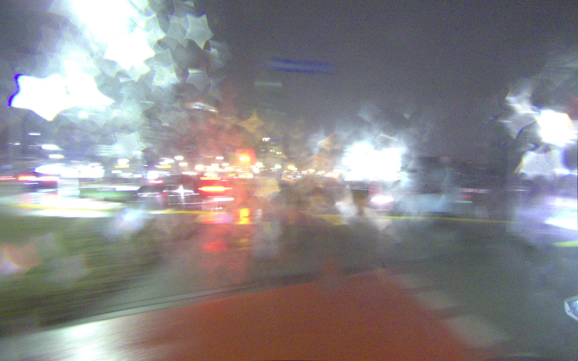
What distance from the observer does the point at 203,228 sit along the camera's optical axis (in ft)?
24.7

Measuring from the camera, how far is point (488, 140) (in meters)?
39.7

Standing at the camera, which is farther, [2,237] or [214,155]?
[214,155]

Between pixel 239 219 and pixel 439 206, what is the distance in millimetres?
8671

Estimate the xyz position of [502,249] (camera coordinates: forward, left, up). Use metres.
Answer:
(6.20, -4.42, -1.34)

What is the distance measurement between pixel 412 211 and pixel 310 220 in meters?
5.03

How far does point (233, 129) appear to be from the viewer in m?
64.4

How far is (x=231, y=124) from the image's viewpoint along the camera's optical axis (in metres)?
64.7

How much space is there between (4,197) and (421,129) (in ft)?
73.5

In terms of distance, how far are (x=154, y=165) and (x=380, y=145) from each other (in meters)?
13.4

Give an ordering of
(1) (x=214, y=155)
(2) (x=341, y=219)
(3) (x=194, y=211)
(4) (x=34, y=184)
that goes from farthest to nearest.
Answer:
(1) (x=214, y=155), (4) (x=34, y=184), (3) (x=194, y=211), (2) (x=341, y=219)

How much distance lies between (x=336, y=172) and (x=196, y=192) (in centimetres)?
6809

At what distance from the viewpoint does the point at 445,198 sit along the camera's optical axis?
12640 millimetres

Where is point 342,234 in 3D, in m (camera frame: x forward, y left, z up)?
(7.49, -1.30, -1.26)

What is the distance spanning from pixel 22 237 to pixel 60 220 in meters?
2.17

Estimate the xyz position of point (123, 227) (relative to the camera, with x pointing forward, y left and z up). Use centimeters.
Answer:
(691, 391, -101)

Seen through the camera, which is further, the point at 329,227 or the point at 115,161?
the point at 115,161

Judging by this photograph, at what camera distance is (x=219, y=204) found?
1449cm

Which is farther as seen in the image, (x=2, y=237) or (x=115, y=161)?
(x=115, y=161)

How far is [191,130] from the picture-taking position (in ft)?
155

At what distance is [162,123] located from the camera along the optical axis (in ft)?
59.5

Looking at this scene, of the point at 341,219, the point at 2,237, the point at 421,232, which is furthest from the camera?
the point at 341,219

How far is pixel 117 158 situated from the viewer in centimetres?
3394
